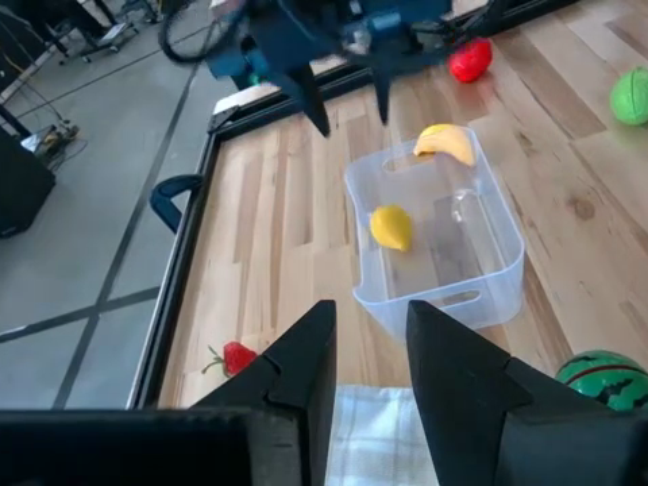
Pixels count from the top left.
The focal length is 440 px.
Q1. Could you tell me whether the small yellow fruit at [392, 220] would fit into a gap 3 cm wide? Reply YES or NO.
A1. NO

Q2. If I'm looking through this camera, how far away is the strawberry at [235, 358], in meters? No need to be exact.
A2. 0.46 m

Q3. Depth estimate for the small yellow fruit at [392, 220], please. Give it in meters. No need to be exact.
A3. 0.47 m

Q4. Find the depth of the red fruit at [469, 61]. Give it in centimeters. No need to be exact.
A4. 62 cm

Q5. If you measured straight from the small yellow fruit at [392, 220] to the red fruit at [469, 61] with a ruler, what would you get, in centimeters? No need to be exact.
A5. 31 cm

